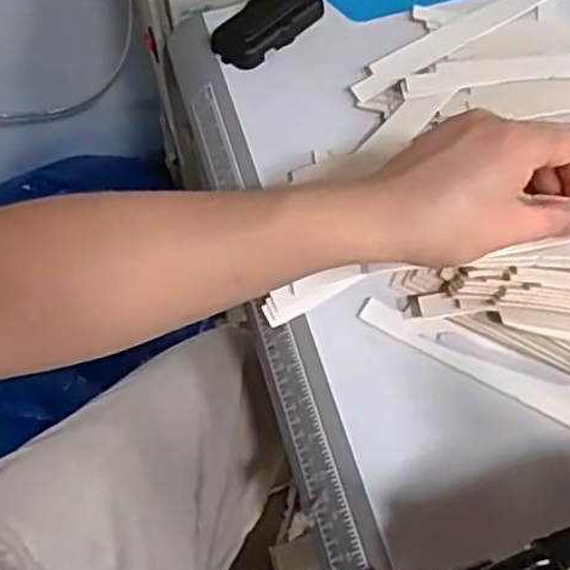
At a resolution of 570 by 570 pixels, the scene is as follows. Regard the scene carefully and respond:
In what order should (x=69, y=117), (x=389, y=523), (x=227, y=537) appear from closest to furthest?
(x=389, y=523) → (x=227, y=537) → (x=69, y=117)

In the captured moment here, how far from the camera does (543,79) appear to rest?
23.68 inches

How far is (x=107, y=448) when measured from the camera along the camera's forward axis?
587 mm

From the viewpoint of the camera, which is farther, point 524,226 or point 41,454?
point 41,454

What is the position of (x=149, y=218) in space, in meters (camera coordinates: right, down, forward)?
(-0.071, -0.035, 0.396)

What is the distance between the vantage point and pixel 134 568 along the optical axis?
0.540 meters

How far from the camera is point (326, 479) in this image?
0.493 metres

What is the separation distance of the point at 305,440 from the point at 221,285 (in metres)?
0.151

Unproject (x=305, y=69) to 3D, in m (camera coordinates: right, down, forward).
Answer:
(0.017, -0.188, 0.650)

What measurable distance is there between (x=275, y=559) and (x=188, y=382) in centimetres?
56.2

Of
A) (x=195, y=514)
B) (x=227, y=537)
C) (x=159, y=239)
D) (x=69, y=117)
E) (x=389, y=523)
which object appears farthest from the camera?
(x=69, y=117)

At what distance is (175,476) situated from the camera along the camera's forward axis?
1.890 feet

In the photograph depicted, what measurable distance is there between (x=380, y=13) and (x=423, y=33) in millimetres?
55

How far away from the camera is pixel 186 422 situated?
599 mm

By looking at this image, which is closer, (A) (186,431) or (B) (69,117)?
(A) (186,431)

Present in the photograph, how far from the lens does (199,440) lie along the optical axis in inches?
23.18

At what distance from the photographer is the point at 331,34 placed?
67.1 cm

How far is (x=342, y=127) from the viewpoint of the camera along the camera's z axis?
0.620m

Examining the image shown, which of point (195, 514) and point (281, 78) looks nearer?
point (195, 514)

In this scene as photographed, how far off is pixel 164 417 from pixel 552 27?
471mm

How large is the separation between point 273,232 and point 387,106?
0.856 ft

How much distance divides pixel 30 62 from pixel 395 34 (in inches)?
26.89

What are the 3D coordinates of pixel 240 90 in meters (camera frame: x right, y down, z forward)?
(-0.039, -0.171, 0.653)
